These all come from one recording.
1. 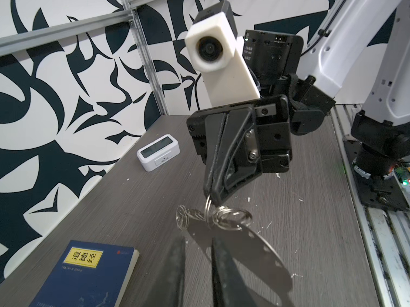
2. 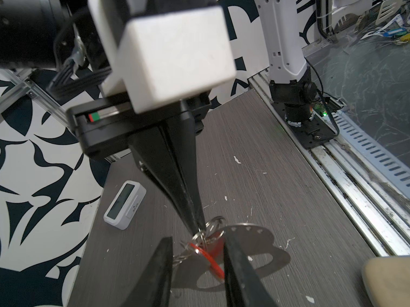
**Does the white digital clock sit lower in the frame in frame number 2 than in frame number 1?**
yes

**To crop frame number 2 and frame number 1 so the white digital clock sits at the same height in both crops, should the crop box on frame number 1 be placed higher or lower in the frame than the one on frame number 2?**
higher

